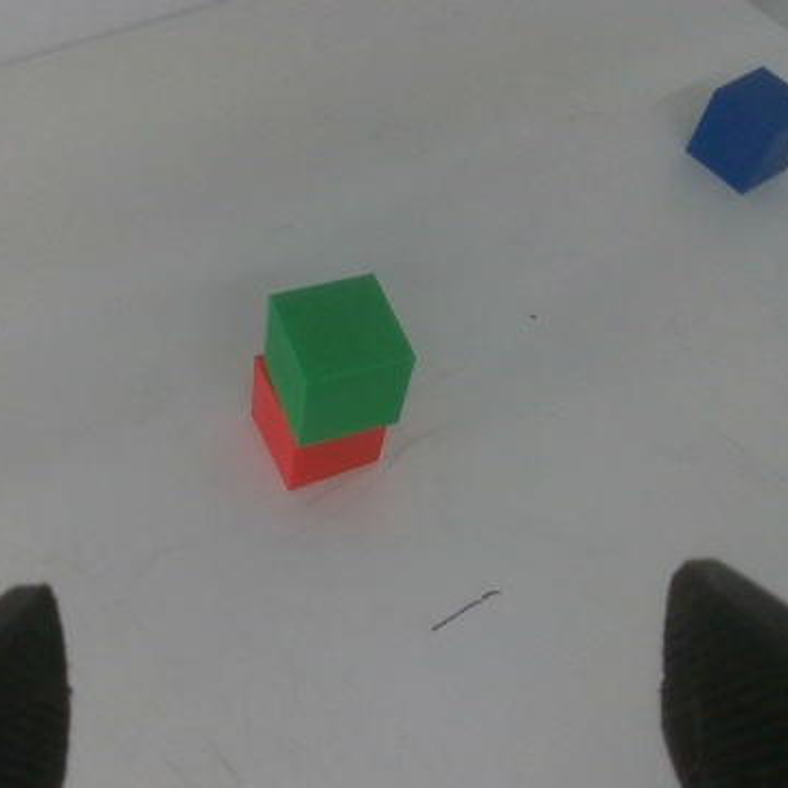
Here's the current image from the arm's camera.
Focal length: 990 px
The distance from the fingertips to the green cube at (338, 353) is 30.7 centimeters.
